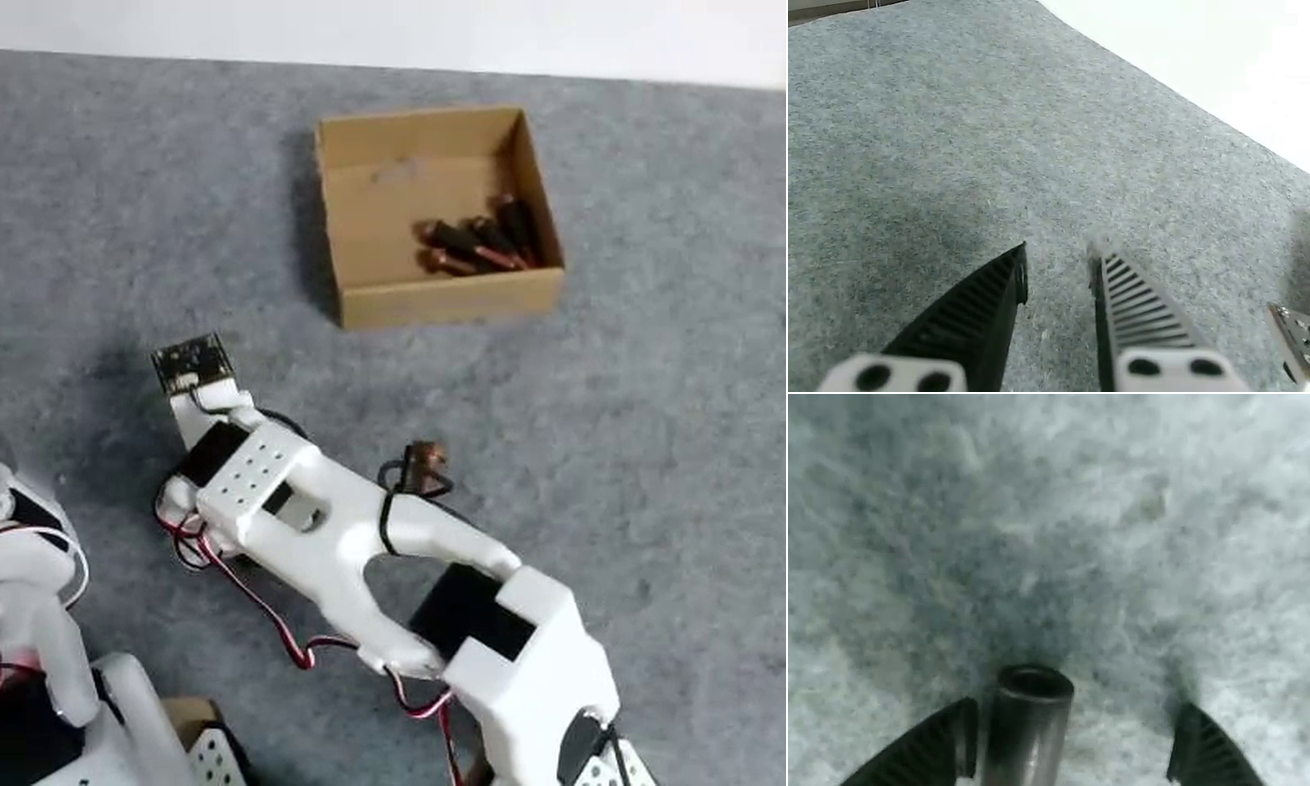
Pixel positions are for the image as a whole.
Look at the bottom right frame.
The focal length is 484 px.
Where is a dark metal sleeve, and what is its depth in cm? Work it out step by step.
Position in the image: (1026, 742)
Edges: (987, 737), (1060, 752)
Size in pixels = √((1060 − 987)² + (752 − 737)²) = 75 px
True size ≈ 1.8 cm
Depth = focal length × true size / size in pixels = 484 × 1.8 / 75 = 11.6 cm
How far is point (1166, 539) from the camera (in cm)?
10.8
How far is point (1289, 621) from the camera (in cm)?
11.4
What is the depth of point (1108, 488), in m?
0.104
